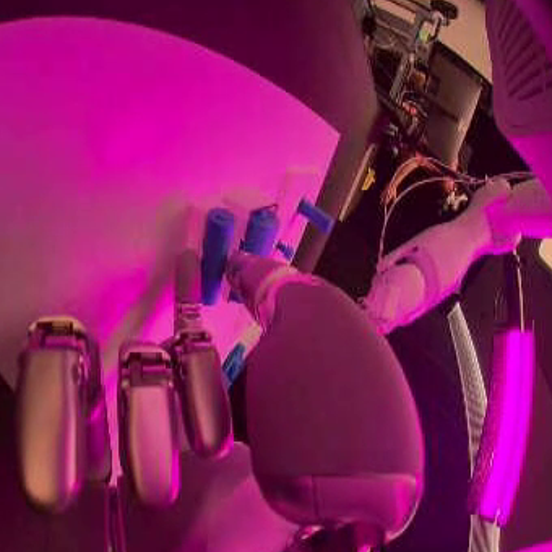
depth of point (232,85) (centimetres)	10
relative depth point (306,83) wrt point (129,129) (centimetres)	10
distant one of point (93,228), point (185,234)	point (185,234)
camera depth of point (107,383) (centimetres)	10
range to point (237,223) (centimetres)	14
